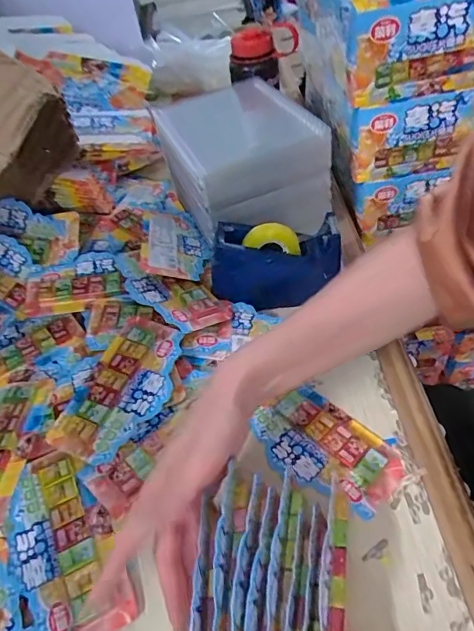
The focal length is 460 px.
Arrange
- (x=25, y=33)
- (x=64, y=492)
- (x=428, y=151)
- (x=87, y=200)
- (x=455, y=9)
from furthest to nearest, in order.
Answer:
(x=25, y=33) → (x=87, y=200) → (x=428, y=151) → (x=455, y=9) → (x=64, y=492)

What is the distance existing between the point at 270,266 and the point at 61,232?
245 mm

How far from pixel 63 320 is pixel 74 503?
0.20m

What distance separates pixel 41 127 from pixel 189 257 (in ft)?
0.64

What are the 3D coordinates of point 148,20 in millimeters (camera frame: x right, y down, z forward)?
(-416, -1386, 2157)

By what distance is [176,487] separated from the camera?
0.29m

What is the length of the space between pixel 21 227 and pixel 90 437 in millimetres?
282

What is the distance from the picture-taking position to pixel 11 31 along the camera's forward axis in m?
0.77

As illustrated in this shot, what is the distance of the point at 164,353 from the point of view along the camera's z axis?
0.44 metres

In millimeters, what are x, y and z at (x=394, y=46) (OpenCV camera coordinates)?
(148, -253, 431)

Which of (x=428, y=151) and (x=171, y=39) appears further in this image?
(x=171, y=39)

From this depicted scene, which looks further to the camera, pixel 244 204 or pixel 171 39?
pixel 171 39

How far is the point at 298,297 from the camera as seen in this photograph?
0.49 m

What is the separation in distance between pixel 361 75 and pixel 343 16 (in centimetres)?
6.2

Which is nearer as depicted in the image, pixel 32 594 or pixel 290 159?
pixel 32 594

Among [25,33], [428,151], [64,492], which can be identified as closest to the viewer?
[64,492]

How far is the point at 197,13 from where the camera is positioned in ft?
6.33

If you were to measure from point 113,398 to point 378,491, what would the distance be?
0.771 feet

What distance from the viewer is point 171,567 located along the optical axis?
11.35 inches

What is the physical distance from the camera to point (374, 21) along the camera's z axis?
1.374 feet

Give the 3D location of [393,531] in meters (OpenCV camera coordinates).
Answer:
(0.115, 0.159, 0.338)

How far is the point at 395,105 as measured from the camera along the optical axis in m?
0.47

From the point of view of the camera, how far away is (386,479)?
0.36m
